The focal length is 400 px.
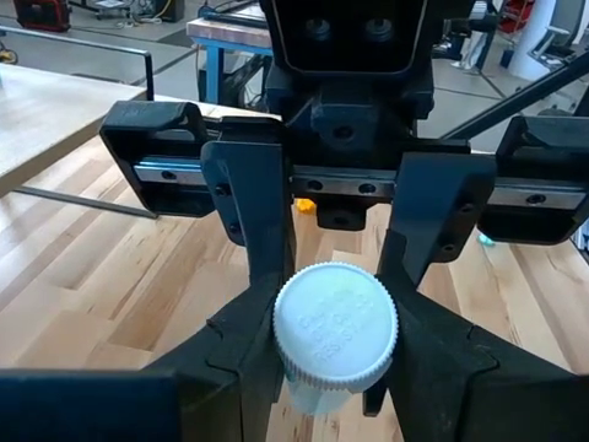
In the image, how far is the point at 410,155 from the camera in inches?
5.25

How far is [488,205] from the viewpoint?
5.82 inches

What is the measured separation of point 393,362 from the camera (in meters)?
0.088

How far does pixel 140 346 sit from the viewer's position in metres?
0.317

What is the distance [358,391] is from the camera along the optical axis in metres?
0.082

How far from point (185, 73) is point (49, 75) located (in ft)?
10.466

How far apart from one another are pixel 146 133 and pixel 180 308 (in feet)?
0.778

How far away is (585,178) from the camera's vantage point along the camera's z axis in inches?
5.20

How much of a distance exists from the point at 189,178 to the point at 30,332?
25.2 cm

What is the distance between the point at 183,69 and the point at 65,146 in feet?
11.157

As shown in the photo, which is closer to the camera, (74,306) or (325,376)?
(325,376)

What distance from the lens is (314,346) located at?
82 millimetres

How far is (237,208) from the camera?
0.145 meters

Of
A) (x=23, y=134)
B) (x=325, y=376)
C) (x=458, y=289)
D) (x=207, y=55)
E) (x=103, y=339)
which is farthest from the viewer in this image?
(x=207, y=55)

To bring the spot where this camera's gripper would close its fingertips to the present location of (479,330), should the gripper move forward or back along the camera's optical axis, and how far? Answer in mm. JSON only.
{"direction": "back", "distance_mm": 37}

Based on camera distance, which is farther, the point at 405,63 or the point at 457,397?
the point at 405,63

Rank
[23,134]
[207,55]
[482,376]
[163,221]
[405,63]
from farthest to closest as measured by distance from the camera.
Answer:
[207,55], [163,221], [23,134], [405,63], [482,376]

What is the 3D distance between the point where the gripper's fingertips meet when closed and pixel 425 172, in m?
0.054

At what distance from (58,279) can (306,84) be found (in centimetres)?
33.1

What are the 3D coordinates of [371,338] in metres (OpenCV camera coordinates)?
(0.016, 0.025, 0.084)

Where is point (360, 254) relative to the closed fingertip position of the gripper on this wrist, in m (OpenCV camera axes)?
(0.063, 0.018, 0.338)

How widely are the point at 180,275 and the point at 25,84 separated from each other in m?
0.221

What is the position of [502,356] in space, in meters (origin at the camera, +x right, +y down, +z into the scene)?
(0.033, 0.022, 0.063)

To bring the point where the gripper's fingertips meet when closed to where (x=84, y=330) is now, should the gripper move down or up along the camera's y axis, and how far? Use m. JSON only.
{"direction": "down", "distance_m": 0.070}

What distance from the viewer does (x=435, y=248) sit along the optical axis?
0.141m

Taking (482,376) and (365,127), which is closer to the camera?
(482,376)

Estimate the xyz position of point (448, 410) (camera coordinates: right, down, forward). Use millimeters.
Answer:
(26, 32, 65)
